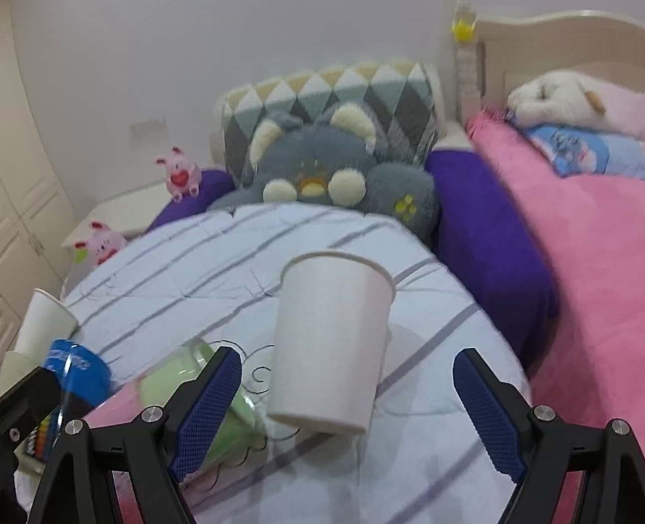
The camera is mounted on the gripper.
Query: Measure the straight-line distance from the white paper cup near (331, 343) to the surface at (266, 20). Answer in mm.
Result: My estimate is 1062 mm.
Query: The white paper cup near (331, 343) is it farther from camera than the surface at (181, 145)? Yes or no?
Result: no
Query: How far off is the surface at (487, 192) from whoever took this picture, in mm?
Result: That's 533 mm.
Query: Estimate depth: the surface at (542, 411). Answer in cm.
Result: I'd say 6.2 cm.
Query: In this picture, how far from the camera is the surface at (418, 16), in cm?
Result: Looks like 68.9 cm.
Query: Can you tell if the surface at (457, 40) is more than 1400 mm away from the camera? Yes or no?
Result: no
